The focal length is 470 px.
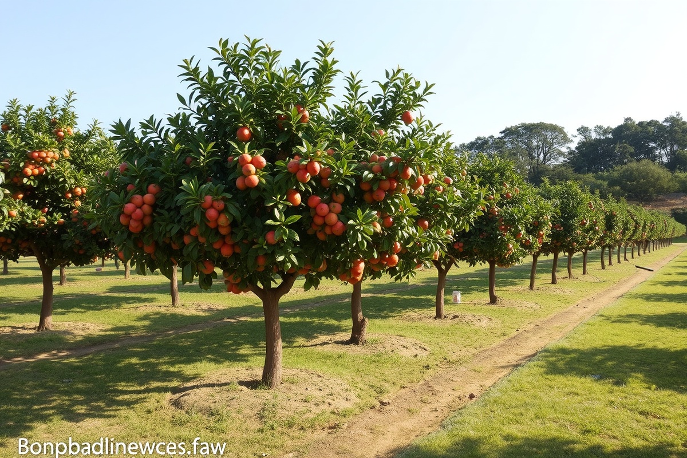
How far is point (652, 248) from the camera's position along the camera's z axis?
69500 millimetres

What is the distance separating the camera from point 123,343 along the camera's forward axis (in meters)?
13.1

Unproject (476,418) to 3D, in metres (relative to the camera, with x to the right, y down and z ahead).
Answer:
(2.07, 2.94, 7.29)

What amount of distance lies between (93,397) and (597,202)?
3316 centimetres

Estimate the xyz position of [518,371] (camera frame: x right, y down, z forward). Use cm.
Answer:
(363, 294, 972)

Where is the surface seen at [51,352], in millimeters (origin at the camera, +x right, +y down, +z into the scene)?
(-7509, 3170, 12070)

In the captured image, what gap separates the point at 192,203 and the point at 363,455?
4.04 meters

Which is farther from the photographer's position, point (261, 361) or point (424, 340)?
point (424, 340)

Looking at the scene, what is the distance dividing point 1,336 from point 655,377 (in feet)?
53.4

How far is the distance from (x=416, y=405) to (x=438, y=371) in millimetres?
2131

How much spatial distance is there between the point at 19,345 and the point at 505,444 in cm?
1238

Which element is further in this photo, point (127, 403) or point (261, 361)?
point (261, 361)

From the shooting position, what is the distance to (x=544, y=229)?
1984 centimetres

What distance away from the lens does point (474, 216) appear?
12.2 meters

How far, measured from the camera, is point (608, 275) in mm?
31984

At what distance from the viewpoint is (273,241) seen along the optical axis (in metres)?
5.96

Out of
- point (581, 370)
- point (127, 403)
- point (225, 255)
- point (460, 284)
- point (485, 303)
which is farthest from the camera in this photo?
point (460, 284)

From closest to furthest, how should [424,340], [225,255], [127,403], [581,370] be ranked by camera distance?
[225,255]
[127,403]
[581,370]
[424,340]

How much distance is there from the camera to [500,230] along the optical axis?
51.1ft

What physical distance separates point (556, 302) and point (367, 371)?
516 inches

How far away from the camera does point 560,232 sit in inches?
983

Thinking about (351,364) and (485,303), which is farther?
(485,303)

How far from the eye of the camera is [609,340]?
41.2ft
